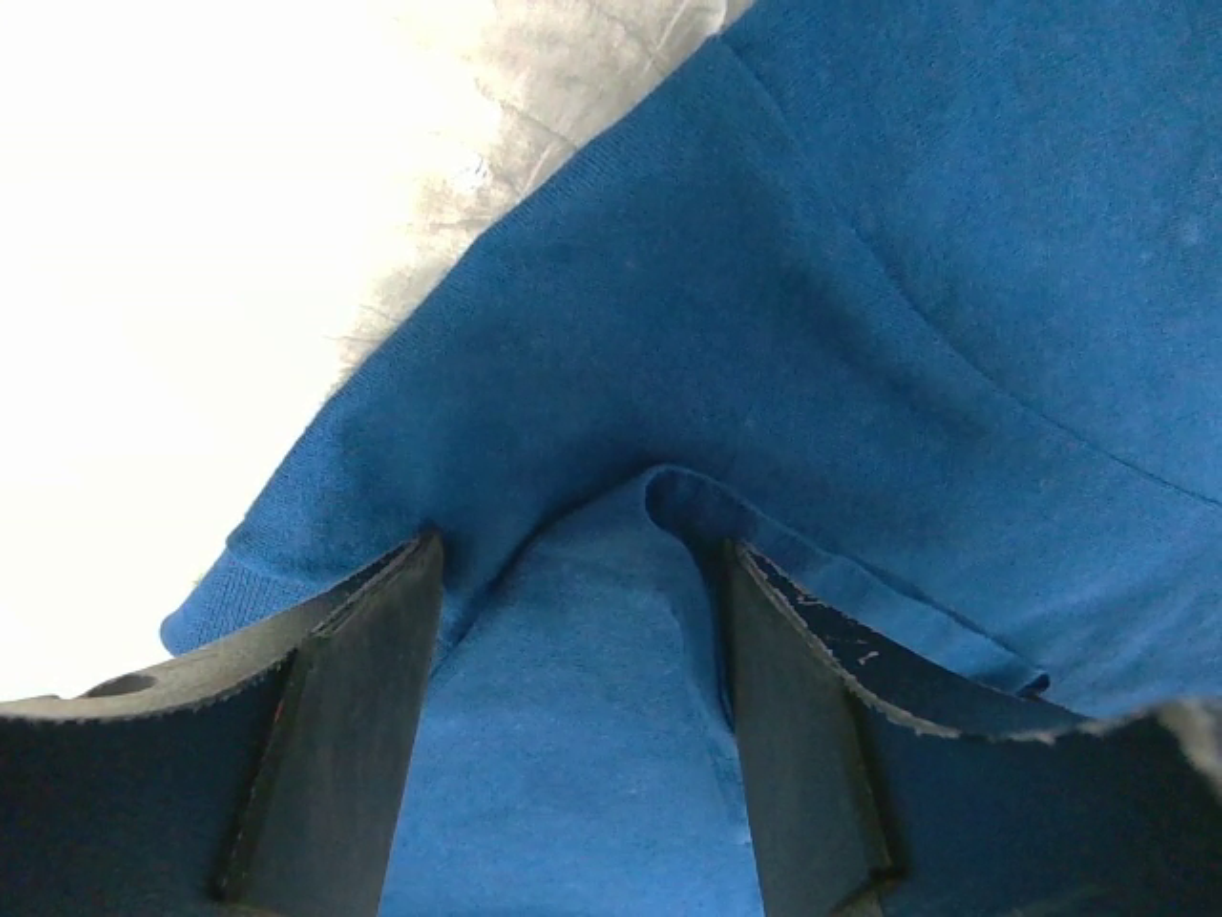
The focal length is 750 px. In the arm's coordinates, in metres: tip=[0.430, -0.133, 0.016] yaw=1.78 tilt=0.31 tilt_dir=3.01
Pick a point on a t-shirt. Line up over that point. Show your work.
T-shirt: at (573, 726)
Where the gripper would land: (578, 552)
Gap right in the image ≈ -0.002 m
Gap up in the image ≈ -0.055 m
Image right, in the arm's axes = (cos(yaw), sin(yaw)) = (cos(1.78), sin(1.78)) = (-0.208, 0.978)
Image up, in the arm's axes = (-sin(yaw), cos(yaw)) = (-0.978, -0.208)
Move = gap right * image right + gap up * image up = -0.002 * (-0.208, 0.978) + (-0.055) * (-0.978, -0.208) = (0.054, 0.009) m
New position = tip + move = (0.430, -0.133) + (0.054, 0.009) = (0.484, -0.124) m
Length of the move = sqrt(0.054^2 + 0.009^2) = 0.055 m
Lined up to begin with (within 0.02 m)? 0.055 >= 0.02, so no
